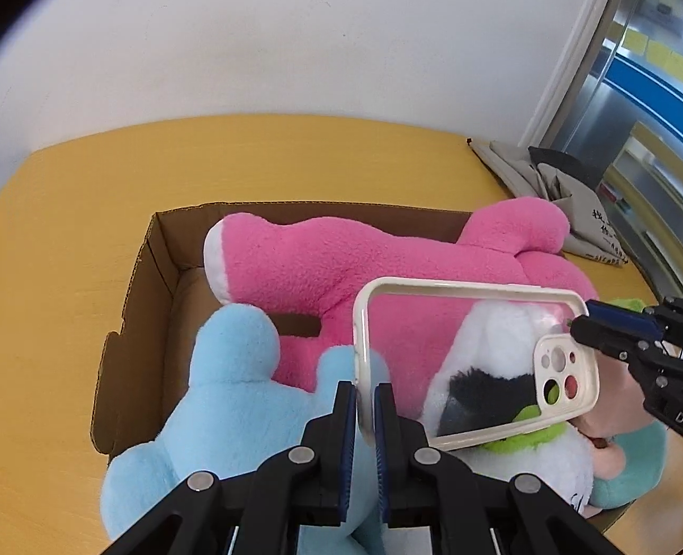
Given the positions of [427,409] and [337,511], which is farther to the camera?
[427,409]

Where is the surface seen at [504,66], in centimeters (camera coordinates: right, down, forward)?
(38.3, -52.4, 59.4)

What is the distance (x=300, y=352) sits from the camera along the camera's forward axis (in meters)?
0.211

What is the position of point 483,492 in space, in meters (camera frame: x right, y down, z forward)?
(0.035, 0.052, 0.061)

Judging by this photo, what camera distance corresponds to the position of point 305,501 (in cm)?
6.3

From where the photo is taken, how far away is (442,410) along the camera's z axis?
0.138 meters

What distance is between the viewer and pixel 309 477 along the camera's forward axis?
70 millimetres

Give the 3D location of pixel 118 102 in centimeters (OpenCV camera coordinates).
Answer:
(-48.0, -38.3, 49.9)

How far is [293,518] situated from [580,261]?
1.834 ft

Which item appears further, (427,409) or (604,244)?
(604,244)

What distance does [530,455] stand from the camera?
0.422 ft

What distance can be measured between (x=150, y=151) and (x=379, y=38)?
1.649 ft

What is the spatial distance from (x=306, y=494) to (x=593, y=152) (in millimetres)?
1009

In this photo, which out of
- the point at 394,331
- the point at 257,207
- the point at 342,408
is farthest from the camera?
the point at 257,207

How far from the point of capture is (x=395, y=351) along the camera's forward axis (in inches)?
5.71

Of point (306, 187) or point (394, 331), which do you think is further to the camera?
point (306, 187)

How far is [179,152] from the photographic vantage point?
477mm

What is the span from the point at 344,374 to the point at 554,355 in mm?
124

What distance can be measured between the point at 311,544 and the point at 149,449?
0.089 metres

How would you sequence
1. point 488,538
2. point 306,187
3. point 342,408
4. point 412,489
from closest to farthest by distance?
point 488,538 < point 412,489 < point 342,408 < point 306,187

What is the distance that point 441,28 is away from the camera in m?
0.534

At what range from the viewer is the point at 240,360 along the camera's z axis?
142mm

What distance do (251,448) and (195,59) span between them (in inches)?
26.55
